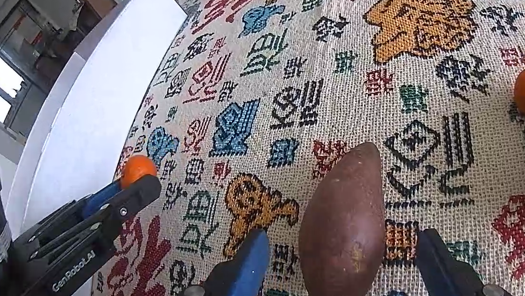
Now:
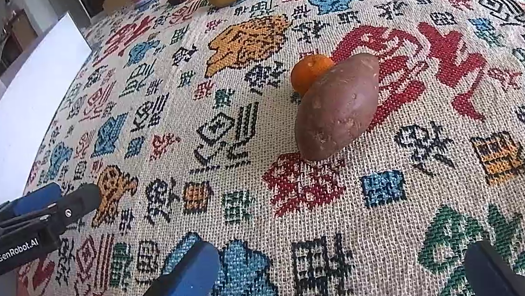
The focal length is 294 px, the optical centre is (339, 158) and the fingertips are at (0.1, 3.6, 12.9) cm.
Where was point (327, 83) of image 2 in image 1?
out of view
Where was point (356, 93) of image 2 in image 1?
out of view
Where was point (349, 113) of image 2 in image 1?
out of view
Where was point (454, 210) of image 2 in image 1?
out of view
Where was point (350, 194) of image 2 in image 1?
out of view
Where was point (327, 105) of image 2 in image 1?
out of view
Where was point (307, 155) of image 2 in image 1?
out of view
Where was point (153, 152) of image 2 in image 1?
[317, 165]
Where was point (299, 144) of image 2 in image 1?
out of view
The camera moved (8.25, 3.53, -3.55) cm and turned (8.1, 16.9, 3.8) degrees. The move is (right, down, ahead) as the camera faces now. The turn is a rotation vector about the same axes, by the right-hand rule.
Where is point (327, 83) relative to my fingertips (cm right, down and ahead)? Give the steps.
Match in image 1: out of view, so can't triangulate
Estimated depth ≈ 15.4 cm
Right of the camera = (x - centre x) * depth / focal length = (327 - 339) * 15.4 / 294 = -0.6 cm
Down from the camera = (y - centre y) * depth / focal length = (83 - 158) * 15.4 / 294 = -3.9 cm
From the fingertips = (right, down, depth) - fingertips = (-0.6, -3.9, 15.4) - (0.1, 3.6, 12.9) = (-0.7, -7.5, 2.5) cm
Between the fingers? no
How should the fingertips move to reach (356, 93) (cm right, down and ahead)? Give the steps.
Match in image 1: out of view, so can't triangulate
Estimated depth ≈ 15.3 cm
Right of the camera = (x - centre x) * depth / focal length = (356 - 339) * 15.3 / 294 = 0.9 cm
Down from the camera = (y - centre y) * depth / focal length = (93 - 158) * 15.3 / 294 = -3.4 cm
From the fingertips = (right, down, depth) - fingertips = (0.9, -3.4, 15.3) - (0.1, 3.6, 12.9) = (0.8, -7.0, 2.4) cm
Between the fingers? no
